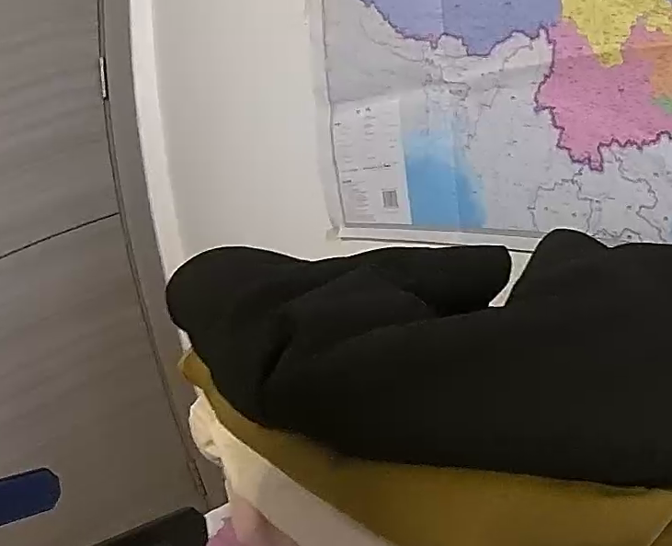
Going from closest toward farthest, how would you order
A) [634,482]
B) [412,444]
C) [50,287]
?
[634,482], [412,444], [50,287]

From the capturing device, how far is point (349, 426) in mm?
226

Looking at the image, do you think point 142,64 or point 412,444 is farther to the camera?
point 142,64

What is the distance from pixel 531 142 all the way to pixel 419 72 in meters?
0.151

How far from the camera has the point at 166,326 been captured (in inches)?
50.95

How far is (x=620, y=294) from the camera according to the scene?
18.5 centimetres

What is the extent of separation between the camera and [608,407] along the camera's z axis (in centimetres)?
16.0

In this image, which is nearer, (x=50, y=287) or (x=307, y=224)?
(x=307, y=224)

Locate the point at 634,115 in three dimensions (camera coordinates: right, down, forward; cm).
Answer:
(20.1, -12.5, 35.8)

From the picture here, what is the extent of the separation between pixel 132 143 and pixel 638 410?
1.237 metres

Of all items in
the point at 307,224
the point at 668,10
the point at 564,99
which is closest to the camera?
the point at 668,10

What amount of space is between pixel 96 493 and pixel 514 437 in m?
1.333

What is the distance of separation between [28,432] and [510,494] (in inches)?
49.94

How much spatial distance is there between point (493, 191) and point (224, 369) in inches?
11.54

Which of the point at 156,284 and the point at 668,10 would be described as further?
the point at 156,284

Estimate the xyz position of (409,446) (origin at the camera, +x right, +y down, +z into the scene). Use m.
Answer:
(0.027, 0.066, 0.207)

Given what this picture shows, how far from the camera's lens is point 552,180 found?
431mm

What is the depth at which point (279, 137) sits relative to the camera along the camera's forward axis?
79.2 cm

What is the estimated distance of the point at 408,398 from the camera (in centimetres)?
20.4

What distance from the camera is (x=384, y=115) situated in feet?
1.931

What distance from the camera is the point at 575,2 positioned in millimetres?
378

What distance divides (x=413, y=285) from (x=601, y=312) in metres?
0.153

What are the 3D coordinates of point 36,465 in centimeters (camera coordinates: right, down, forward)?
(-73.9, 38.2, 116.0)
